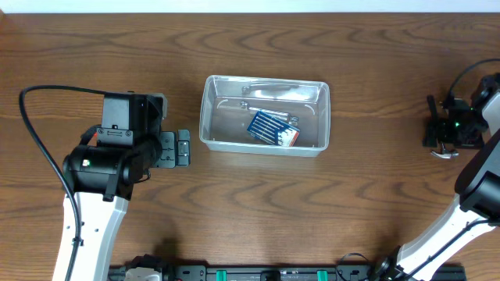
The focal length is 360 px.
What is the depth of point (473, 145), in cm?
84.1
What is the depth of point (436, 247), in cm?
61.2
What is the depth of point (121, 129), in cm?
48.7
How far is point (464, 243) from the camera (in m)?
0.585
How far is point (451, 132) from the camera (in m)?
0.835
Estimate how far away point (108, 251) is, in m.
0.438
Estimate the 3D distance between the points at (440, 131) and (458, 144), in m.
0.049
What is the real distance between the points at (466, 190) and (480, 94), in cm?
26.9
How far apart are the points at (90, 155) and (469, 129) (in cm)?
76.2
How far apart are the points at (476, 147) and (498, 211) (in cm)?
37.0
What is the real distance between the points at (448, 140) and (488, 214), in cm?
32.4
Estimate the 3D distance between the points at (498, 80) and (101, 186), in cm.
79.8
